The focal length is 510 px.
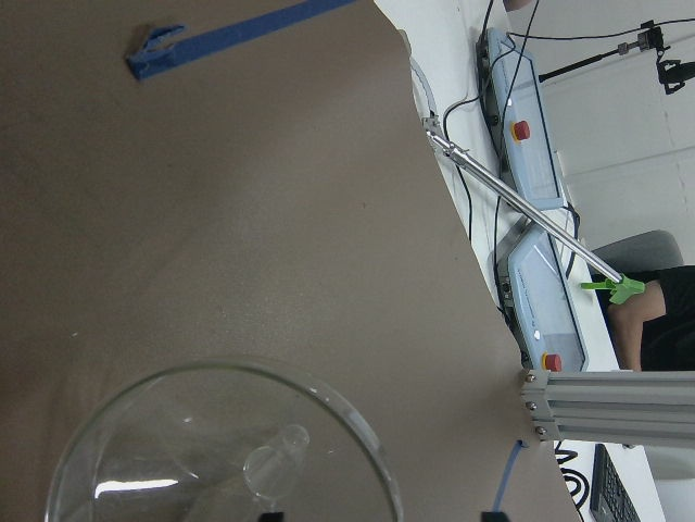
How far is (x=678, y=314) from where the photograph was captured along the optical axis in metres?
1.35

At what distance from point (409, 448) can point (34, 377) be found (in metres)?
0.23

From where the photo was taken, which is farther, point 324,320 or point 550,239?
point 550,239

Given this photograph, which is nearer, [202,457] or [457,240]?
[202,457]

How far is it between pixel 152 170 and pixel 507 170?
668 millimetres

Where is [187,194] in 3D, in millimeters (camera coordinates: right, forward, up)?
(-72, 226, 31)

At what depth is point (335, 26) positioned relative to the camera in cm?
33.2

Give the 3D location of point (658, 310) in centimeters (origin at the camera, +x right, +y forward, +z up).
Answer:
(83.7, 135.8, -12.5)

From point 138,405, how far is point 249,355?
5.7 cm

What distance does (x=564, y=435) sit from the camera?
473 millimetres

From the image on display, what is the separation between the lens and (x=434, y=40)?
2.258 feet

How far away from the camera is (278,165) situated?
0.27 metres

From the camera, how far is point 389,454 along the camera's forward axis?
31.4 centimetres

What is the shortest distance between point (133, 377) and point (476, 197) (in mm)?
604

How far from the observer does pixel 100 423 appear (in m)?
0.18

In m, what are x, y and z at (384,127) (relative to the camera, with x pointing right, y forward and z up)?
(0.026, 0.362, 0.097)

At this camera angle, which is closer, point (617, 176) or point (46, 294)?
point (46, 294)

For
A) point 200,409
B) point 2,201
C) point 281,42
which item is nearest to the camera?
point 2,201

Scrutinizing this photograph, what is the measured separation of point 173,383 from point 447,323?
241 millimetres

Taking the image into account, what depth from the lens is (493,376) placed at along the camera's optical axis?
445 mm

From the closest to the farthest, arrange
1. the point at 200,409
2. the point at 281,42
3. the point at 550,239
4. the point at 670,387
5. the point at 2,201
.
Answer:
1. the point at 2,201
2. the point at 200,409
3. the point at 281,42
4. the point at 670,387
5. the point at 550,239

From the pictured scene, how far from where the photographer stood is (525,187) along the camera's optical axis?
0.78 meters

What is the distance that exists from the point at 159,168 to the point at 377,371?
7.00 inches
